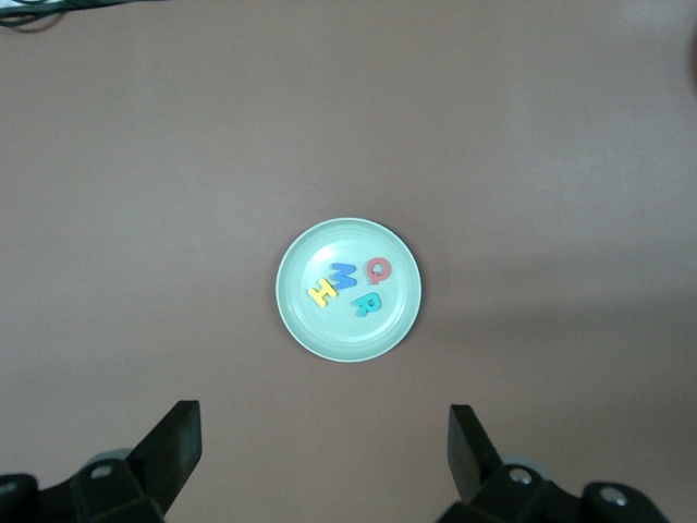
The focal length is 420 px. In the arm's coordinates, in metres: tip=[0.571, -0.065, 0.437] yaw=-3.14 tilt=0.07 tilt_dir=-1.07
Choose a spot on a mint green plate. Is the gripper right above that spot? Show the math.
Mint green plate: at (368, 311)
Going straight down, the gripper lands at: (355, 301)
Offset right in the picture ≈ 0.018 m
Offset up in the picture ≈ -0.013 m
Picture right, in the arm's axes = (cos(yaw), sin(yaw)) = (cos(-3.14), sin(-3.14)) = (-1.000, -0.002)
Picture up, in the arm's axes = (-sin(yaw), cos(yaw)) = (0.002, -1.000)
Move = offset right × picture right + offset up × picture up = 0.018 × (-1.000, -0.002) + (-0.013) × (0.002, -1.000) = (-0.018, 0.013) m
Goal = tip + move = (0.571, -0.065) + (-0.018, 0.013) = (0.553, -0.052) m
Distance to move = √((-0.018)² + 0.013²) = 0.022 m
Lined up (within 0.02 m)? 0.022 ≥ 0.02, so no
